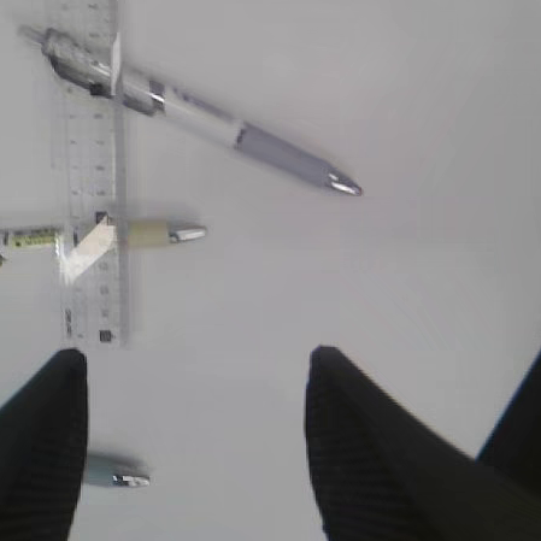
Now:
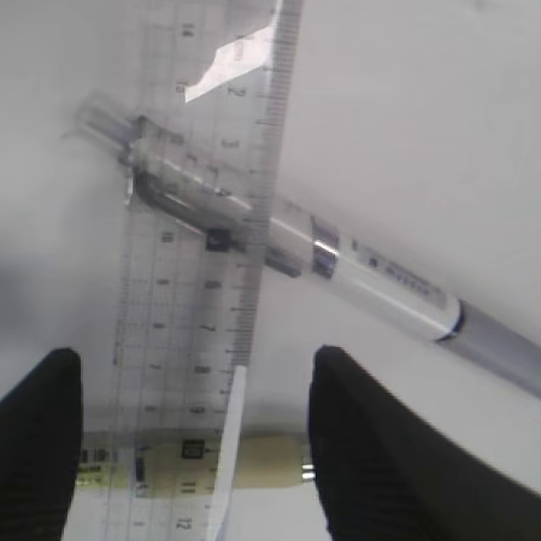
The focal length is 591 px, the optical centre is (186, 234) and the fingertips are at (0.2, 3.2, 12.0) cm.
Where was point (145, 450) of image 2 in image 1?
[76, 219]
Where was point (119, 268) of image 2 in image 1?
[49, 112]
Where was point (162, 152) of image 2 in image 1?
[60, 43]
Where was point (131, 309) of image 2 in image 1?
[57, 134]
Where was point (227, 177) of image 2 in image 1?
[95, 54]
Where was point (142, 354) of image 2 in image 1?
[67, 160]
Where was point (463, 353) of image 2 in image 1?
[251, 154]
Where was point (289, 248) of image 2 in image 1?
[139, 96]
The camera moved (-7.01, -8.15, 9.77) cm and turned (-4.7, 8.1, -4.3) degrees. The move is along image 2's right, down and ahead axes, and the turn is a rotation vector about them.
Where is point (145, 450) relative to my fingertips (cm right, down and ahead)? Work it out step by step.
In image 1: (76, 219)
Lens distortion: small
Without the rotation = (76, 219) rotated by (4.7, -8.1, 4.3) degrees = (-11, 157)
Parallax in y = 157 - 450 = -293 px
Pixels from centre = 157 - 234 = -77 px
Depth = (focal length * move down - pixels from centre * move ahead) / parallax = (591 * (-8.15) - (-77) * 9.77) / (-293) = (-4816.65 - (-752.29)) / (-293) = -4064.36 / (-293) = 13.9 cm
Right of the camera = (x - centre x) * depth / focal length = (145 - 186) * 13.9 / 591 = -1.0 cm
Down from the camera = (y - centre y) * depth / focal length = (450 - 234) * 13.9 / 591 = 5.1 cm
Offset = (right, down, depth) - fingertips = (-1.0, 5.1, 13.9) - (0.2, 3.2, 12.0) = (-1.2, 1.9, 1.9) cm
Would the fingertips close on that exact spot? no
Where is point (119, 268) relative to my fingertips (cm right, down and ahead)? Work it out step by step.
In image 1: (49, 112)
Lens distortion: small
Without the rotation = (49, 112) rotated by (4.7, -8.1, 4.3) degrees = (-34, 40)
Parallax in y = 40 - 268 = -228 px
Pixels from centre = 40 - 234 = -194 px
Depth = (focal length * move down - pixels from centre * move ahead) / parallax = (591 * (-8.15) - (-194) * 9.77) / (-228) = (-4816.65 - (-1895.38)) / (-228) = -2921.27 / (-228) = 12.8 cm
Right of the camera = (x - centre x) * depth / focal length = (119 - 186) * 12.8 / 591 = -1.5 cm
Down from the camera = (y - centre y) * depth / focal length = (268 - 234) * 12.8 / 591 = 0.7 cm
Offset = (right, down, depth) - fingertips = (-1.5, 0.7, 12.8) - (0.2, 3.2, 12.0) = (-1.7, -2.5, 0.8) cm
Would the fingertips close on that exact spot? no
